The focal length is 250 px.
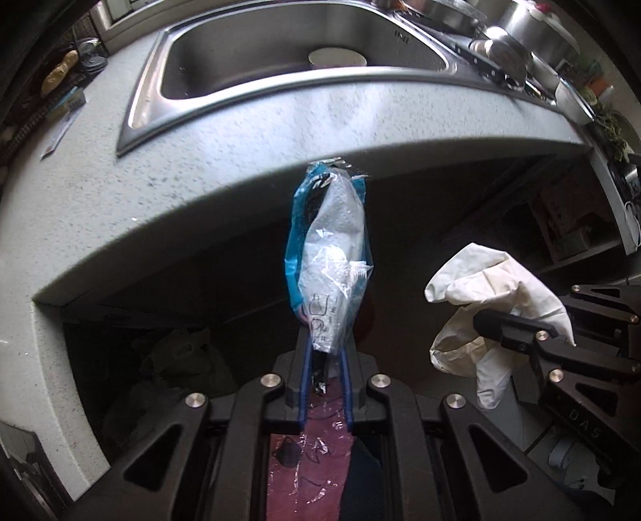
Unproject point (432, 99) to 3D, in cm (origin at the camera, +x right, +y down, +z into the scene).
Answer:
(10.2, -16.1, 17.7)

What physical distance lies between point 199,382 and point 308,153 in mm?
694

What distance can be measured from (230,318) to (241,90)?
70.0 cm

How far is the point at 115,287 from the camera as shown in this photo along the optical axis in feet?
0.529

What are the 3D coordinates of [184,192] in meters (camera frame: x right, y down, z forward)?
(-0.090, -0.049, 0.134)

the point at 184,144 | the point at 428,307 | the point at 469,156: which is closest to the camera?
the point at 184,144

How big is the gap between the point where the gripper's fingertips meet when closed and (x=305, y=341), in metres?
0.035

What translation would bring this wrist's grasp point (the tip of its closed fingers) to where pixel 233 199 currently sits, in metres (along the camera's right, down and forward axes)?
(-0.058, -0.079, 0.015)

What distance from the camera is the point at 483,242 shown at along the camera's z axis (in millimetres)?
949

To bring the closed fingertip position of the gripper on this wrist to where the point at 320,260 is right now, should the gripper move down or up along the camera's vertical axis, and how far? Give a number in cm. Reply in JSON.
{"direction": "up", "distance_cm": 3.8}

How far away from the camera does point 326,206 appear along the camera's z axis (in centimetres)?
11.2

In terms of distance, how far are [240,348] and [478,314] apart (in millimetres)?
794

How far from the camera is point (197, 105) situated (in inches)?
5.87

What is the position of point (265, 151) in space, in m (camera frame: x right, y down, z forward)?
(-0.039, -0.077, 0.145)

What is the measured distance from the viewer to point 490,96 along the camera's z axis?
0.653 feet

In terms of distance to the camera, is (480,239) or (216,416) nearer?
(216,416)

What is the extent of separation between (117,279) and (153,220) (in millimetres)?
84

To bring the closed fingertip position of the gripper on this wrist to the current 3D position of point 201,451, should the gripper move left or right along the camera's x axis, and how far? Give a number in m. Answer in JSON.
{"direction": "left", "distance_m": 0.035}

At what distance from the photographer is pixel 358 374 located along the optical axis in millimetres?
80

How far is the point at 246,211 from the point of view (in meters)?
0.162

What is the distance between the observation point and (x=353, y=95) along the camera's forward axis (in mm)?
166

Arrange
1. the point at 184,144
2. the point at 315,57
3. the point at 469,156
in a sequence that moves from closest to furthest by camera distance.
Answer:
the point at 184,144 < the point at 469,156 < the point at 315,57

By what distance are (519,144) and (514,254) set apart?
2.890 feet

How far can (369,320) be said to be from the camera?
66.6cm

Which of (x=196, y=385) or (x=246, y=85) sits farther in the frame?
(x=196, y=385)

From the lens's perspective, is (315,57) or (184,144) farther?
(315,57)

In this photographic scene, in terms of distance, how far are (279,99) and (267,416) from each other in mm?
202
